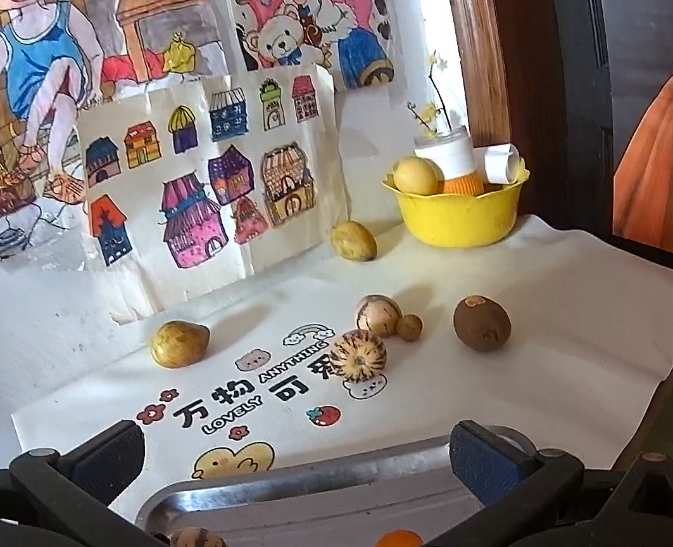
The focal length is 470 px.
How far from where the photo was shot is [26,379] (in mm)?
477

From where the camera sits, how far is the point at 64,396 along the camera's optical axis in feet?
1.592

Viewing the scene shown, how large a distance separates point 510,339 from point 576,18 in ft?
2.066

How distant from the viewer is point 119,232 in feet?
1.683

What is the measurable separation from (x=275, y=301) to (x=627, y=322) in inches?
17.34

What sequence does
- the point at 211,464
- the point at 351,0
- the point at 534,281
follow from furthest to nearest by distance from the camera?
the point at 351,0 → the point at 534,281 → the point at 211,464

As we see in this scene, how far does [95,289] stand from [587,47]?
87.7 cm

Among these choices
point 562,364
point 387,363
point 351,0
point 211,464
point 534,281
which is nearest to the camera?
point 211,464

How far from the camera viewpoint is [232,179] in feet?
1.901

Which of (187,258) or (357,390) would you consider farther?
(187,258)

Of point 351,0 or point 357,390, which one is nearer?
point 357,390

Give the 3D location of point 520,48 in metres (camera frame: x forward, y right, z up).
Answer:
(0.667, 0.301, 0.366)

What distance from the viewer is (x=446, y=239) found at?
2.142 feet

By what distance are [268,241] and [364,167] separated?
19.7cm

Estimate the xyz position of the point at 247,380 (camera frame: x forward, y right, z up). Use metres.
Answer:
(0.481, -0.093, -0.111)

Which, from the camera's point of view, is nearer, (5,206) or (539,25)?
(5,206)

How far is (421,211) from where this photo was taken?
24.93 inches

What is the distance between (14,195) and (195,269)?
244 millimetres

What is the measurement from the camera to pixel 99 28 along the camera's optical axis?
0.433 m

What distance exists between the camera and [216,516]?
12.69 inches

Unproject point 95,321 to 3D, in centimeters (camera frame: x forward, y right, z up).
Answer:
(52.2, -29.2, -5.5)

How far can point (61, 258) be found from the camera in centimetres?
47.9

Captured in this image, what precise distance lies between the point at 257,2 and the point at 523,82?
430 millimetres
